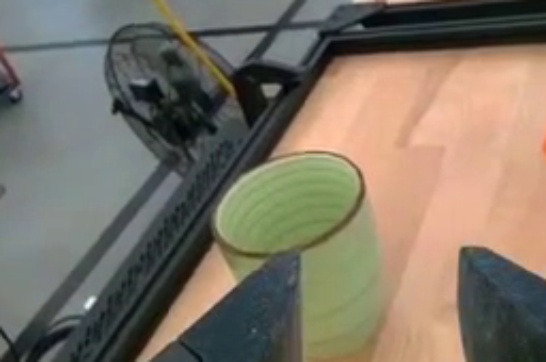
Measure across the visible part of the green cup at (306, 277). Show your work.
Real size ≈ 11.8 cm
Edge pixels: (276, 158), (326, 356)
Apparent size = √((326 - 276)² + (356 - 158)²) = 204 px
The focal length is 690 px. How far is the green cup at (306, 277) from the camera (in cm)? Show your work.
Distance from the camera = focal length × real size / apparent size = 690 × 11.8 / 204 = 39.9 cm
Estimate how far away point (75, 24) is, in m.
3.924
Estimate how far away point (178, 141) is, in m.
1.873
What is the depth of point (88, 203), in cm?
235.3
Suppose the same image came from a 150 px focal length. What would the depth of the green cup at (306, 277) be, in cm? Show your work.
Distance from the camera = focal length × real size / apparent size = 150 × 11.8 / 204 = 8.7 cm
